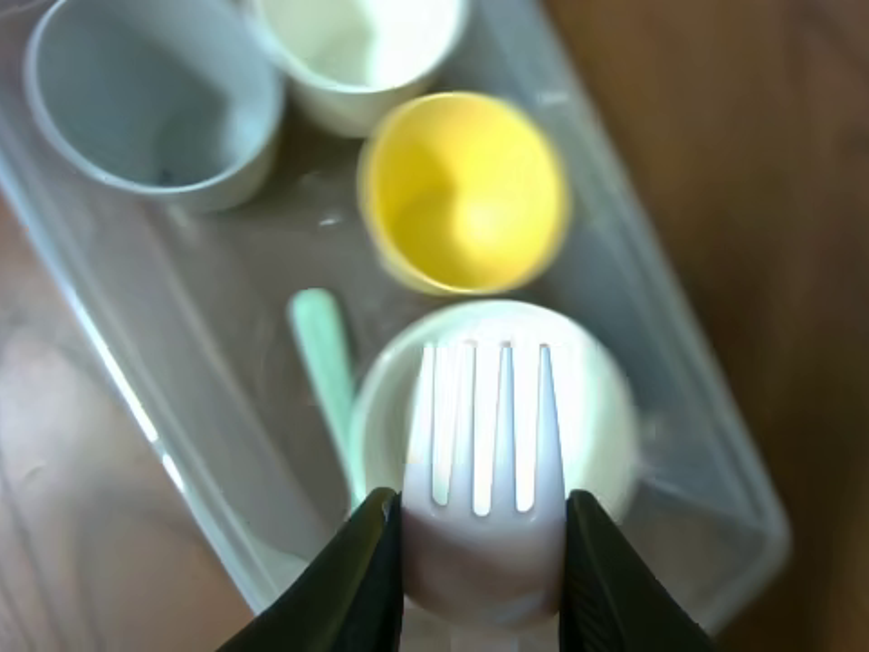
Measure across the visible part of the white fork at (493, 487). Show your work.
Real size ≈ 2.4 cm
Opposite edges: (404, 487), (562, 487)
Apparent size = 562 − 404 = 158 px
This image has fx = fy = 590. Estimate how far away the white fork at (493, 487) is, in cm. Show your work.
Distance from the camera = focal length × real size ÷ apparent size = 590 × 2.4 ÷ 158 = 9.0 cm
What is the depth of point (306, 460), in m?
0.292
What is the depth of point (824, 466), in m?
0.358
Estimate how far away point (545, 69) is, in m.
0.327
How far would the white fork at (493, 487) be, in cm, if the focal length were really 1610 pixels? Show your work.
Distance from the camera = focal length × real size ÷ apparent size = 1610 × 2.4 ÷ 158 = 24.5 cm
